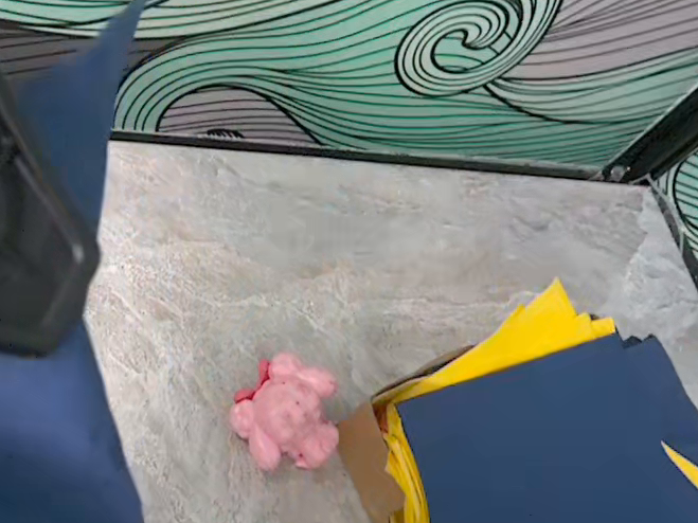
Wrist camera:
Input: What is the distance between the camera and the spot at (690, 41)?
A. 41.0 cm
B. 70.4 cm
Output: B
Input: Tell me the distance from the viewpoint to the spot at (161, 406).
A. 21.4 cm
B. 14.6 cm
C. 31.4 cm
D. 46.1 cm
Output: D
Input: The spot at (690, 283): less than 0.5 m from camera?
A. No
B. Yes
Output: A
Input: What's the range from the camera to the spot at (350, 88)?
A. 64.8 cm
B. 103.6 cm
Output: A
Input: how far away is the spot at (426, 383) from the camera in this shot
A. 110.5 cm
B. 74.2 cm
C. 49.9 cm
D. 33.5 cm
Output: C
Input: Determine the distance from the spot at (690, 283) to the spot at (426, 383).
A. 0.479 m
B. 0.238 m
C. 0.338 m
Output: C
